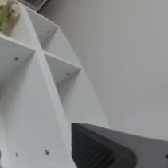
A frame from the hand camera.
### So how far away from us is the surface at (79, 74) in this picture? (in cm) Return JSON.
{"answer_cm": 60.6}

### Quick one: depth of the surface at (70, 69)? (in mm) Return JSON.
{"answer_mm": 559}

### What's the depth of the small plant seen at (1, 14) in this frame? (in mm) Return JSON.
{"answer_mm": 324}

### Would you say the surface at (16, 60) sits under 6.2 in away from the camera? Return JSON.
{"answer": false}

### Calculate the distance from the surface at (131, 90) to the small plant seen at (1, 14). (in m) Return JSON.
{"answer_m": 0.809}

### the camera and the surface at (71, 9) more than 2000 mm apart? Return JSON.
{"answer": false}

